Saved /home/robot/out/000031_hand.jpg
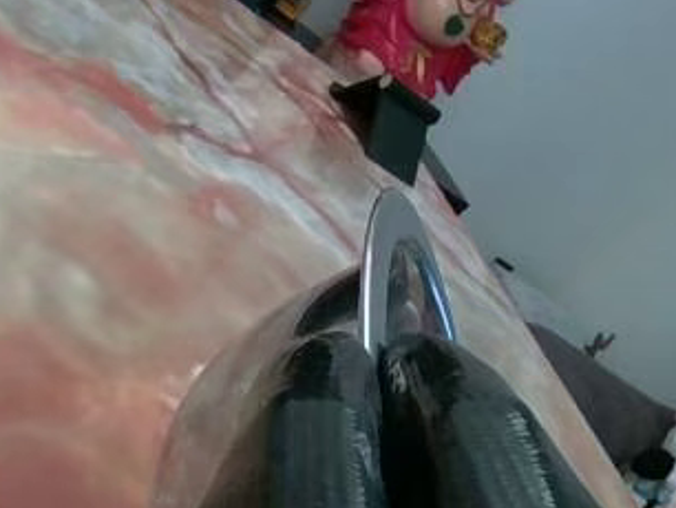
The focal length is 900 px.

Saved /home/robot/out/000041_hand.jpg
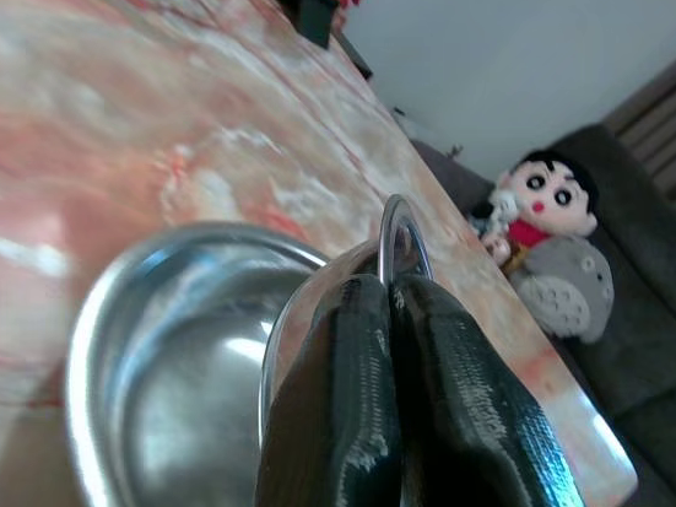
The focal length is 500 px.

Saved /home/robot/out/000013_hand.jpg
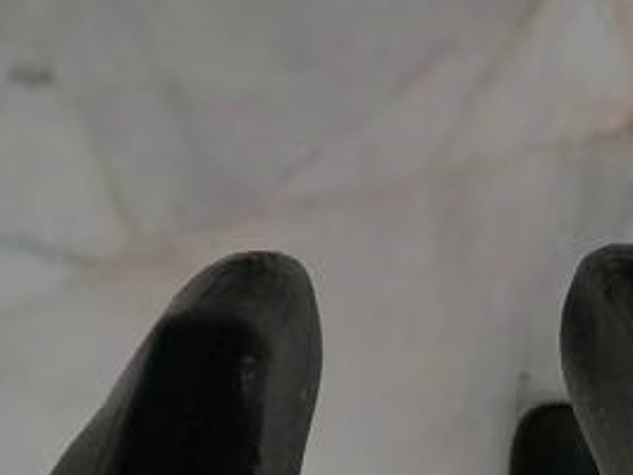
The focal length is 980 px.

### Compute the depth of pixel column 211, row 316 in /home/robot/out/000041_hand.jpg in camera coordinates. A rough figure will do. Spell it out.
Twenty-two centimetres.

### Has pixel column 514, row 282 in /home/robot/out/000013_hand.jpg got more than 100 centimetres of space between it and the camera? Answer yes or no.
No.

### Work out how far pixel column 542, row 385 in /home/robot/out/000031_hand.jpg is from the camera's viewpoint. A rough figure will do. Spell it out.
Sixty-seven centimetres.

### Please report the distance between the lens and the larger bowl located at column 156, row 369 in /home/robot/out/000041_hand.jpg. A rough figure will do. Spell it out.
Nineteen centimetres.

